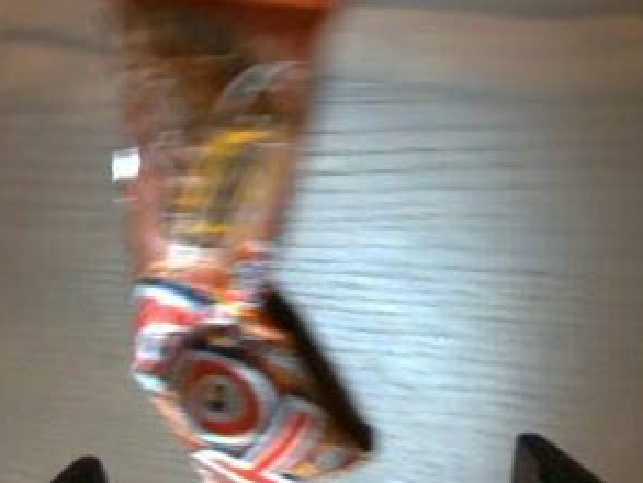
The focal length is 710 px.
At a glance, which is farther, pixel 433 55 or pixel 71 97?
pixel 71 97

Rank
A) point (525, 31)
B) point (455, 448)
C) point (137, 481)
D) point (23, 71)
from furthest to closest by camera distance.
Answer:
point (137, 481)
point (455, 448)
point (23, 71)
point (525, 31)

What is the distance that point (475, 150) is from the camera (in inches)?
6.44

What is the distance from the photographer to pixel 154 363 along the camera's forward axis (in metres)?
0.196

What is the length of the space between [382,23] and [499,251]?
0.062 m

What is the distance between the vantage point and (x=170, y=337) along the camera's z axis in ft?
0.623

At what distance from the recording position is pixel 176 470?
0.830 ft

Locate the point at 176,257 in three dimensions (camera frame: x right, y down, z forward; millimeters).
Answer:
(-36, 4, 173)

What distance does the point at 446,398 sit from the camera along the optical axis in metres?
0.206

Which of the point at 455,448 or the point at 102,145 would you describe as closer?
the point at 102,145

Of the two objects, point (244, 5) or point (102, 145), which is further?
point (102, 145)

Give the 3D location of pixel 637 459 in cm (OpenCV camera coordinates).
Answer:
(8.8, 6.1, 20.2)

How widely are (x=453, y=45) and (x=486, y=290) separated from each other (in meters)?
0.064

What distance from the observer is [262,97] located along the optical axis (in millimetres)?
156

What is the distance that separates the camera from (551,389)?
0.641 ft

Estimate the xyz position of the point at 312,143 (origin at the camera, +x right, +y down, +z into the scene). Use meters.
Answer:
(-0.002, -0.023, 0.172)

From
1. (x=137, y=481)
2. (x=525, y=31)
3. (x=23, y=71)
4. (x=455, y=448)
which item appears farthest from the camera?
(x=137, y=481)

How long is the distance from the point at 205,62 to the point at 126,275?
3.20 inches

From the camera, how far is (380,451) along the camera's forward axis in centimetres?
22.3

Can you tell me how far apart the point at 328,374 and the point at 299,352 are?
0.011 meters

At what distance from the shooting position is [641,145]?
0.508 feet

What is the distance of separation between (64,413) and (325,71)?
0.535ft

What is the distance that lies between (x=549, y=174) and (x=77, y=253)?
5.22 inches
